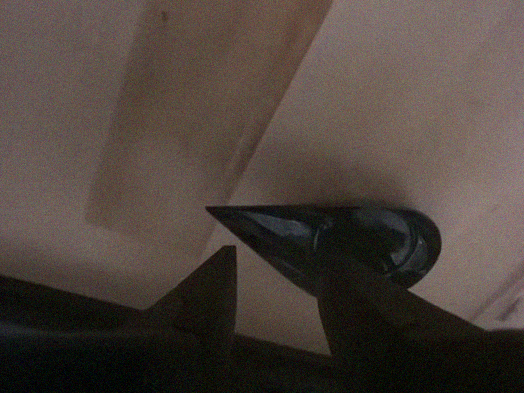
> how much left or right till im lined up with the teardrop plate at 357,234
Right: 30 millimetres
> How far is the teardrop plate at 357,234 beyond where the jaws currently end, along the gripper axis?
About 18 millimetres
